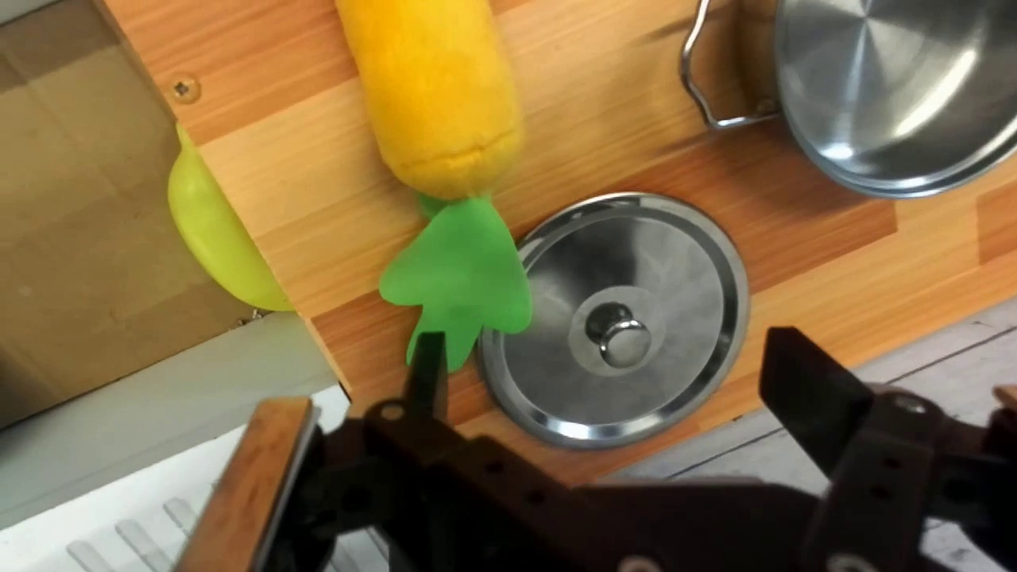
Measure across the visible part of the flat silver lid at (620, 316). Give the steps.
Physical span ≈ 9.7 cm
Edge pixels: (565, 446), (672, 198)
Apparent span = √((672 - 565)² + (446 - 198)²) = 270 px
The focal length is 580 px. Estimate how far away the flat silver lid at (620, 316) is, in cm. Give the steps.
Depth = focal length × physical span / apparent span = 580 × 9.7 / 270 = 20.8 cm
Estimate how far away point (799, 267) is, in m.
0.215
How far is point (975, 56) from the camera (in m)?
0.174
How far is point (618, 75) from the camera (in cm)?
18.3
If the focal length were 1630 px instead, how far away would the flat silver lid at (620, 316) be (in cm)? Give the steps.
Depth = focal length × physical span / apparent span = 1630 × 9.7 / 270 = 58.6 cm
